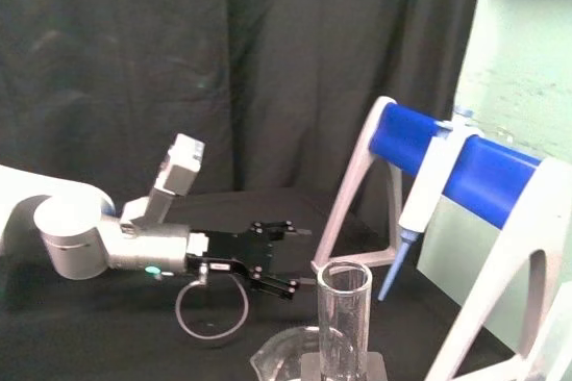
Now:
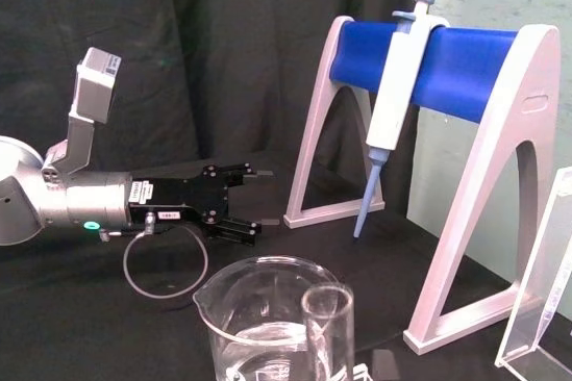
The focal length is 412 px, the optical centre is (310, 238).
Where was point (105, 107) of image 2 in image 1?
[188, 184]
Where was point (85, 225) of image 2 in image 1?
[147, 269]
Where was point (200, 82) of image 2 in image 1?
[243, 123]
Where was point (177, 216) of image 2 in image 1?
[227, 267]
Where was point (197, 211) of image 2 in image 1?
[245, 266]
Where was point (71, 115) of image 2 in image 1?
[156, 187]
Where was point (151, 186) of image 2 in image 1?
[207, 239]
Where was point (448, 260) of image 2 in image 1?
[462, 339]
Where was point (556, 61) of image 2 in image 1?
[570, 190]
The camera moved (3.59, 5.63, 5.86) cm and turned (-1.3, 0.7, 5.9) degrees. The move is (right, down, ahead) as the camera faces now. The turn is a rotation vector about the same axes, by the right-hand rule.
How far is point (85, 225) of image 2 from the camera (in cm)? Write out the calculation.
In image 1: (147, 269)
Lens distortion: small
With the camera's turn undone = (147, 269) rotated by (1.3, -0.7, -5.9) degrees = (145, 277)
Disparity in x = 145 − 85 = 60 px
Pixels from centre = 145 − 310 = -165 px
Depth = (focal length × move right − pixels from centre × move ahead) / disparity = (412 × 3.59 − (-165) × 5.86) / 60 = (1479.08 − (-966.9)) / 60 = 2445.98 / 60 = 40.8 cm
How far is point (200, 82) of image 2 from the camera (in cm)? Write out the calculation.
In image 1: (243, 123)
Lens distortion: small
With the camera's turn undone = (243, 123) rotated by (1.3, -0.7, -5.9) degrees = (225, 120)
Disparity in y = 120 − 82 = 38 px
Pixels from centre = 120 − 238 = -118 px
Depth = (focal length × move down − pixels from centre × move ahead) / disparity = (412 × 5.63 − (-118) × 5.86) / 38 = (2319.56 − (-691.48)) / 38 = 3011.04 / 38 = 79.2 cm
